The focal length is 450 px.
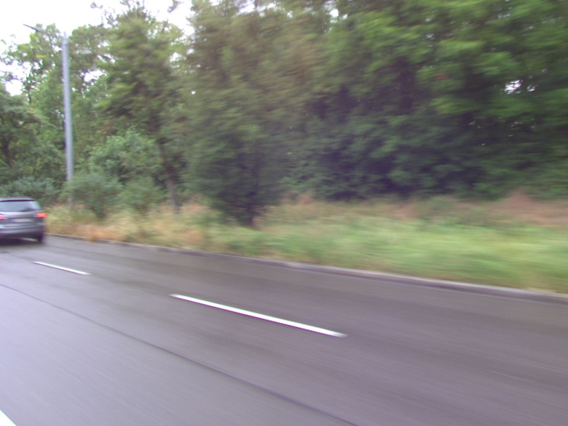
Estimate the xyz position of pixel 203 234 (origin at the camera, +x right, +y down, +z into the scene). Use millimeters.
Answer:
(-2180, 557, 12558)

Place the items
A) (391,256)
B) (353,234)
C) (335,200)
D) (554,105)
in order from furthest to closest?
(335,200)
(554,105)
(353,234)
(391,256)

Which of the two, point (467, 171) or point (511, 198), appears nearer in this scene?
point (511, 198)

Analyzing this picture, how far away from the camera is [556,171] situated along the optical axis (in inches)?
518

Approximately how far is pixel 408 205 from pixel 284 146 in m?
7.13

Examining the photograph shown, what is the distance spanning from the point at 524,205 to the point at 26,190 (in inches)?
901

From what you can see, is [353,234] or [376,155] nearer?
[353,234]

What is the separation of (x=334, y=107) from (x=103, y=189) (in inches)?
452

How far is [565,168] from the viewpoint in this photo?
13.4 metres

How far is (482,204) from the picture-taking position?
14.6m

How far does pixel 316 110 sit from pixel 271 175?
23.0 feet

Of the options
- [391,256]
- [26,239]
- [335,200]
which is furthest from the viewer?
[335,200]

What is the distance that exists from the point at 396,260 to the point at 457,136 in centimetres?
843

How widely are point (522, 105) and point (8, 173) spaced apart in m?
24.2

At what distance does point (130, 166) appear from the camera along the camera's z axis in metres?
28.2

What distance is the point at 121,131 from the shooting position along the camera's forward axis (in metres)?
33.1

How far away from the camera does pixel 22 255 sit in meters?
12.7

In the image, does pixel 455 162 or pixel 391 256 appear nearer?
pixel 391 256

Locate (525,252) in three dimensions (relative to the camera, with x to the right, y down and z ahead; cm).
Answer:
(406, 64, 743)

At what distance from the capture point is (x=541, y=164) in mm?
14033

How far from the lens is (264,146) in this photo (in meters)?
10.8

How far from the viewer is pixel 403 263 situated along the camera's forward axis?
804 centimetres

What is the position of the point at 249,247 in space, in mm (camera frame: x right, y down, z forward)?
(-789, 786, 10597)
